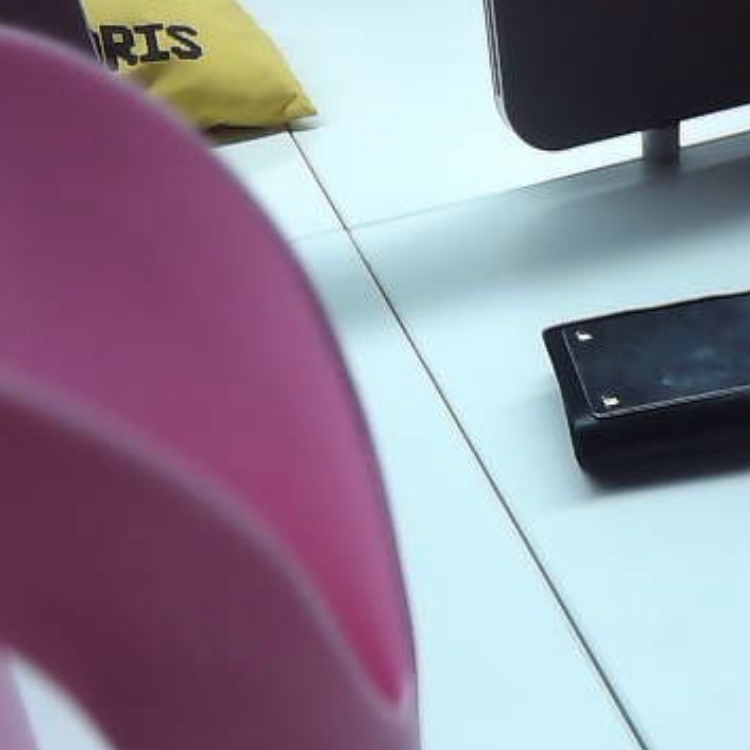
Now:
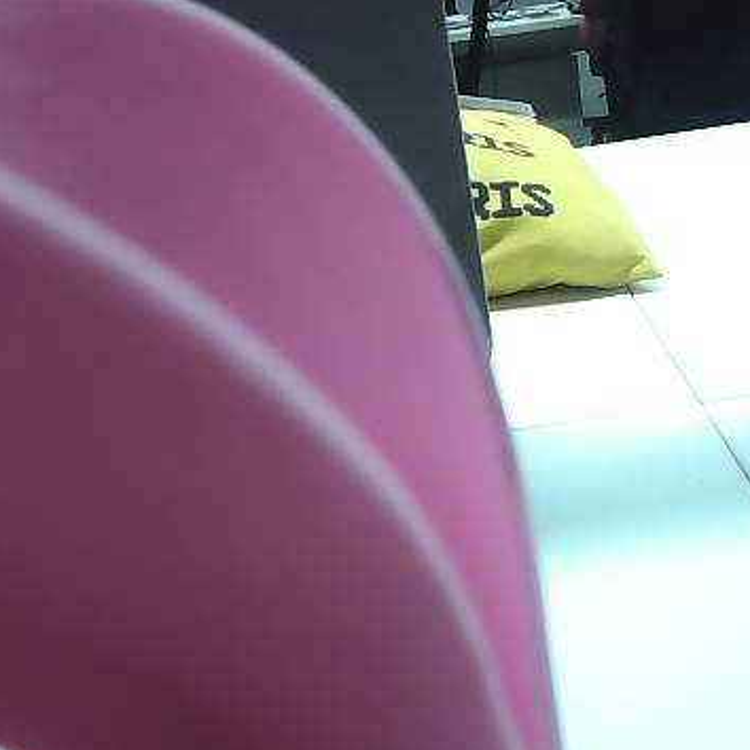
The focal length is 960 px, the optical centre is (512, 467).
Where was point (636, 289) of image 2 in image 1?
[295, 127]
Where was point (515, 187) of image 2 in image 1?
[160, 30]
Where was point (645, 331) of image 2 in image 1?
[302, 168]
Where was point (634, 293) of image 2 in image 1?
[293, 131]
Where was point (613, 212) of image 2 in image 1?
[264, 51]
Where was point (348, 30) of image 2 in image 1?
out of view
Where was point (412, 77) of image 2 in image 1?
out of view
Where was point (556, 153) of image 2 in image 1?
out of view
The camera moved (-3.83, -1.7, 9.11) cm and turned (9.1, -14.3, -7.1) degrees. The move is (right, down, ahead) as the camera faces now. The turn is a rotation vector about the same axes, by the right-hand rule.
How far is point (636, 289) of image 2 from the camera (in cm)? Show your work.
In image 1: (295, 127)
Lens distortion: small
Without the rotation = (295, 127) rotated by (-9.1, 14.3, 7.1) degrees = (574, 288)
Shift in x = 574 - 636 = -62 px
Pixels from centre = 574 - 512 = 62 px
Depth = (focal length * move right - pixels from centre * move ahead) / shift = (960 * (-3.83) - 62 * 9.11) / (-62) = (-3676.8 - 564.82) / (-62) = -4241.62 / (-62) = 68.4 cm
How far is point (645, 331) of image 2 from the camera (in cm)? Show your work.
In image 1: (302, 168)
Lens distortion: small
Without the rotation = (302, 168) rotated by (-9.1, 14.3, 7.1) degrees = (575, 325)
Shift in x = 575 - 645 = -70 px
Pixels from centre = 575 - 512 = 63 px
Depth = (focal length * move right - pixels from centre * move ahead) / shift = (960 * (-3.83) - 63 * 9.11) / (-70) = (-3676.8 - 573.93) / (-70) = -4250.73 / (-70) = 60.7 cm
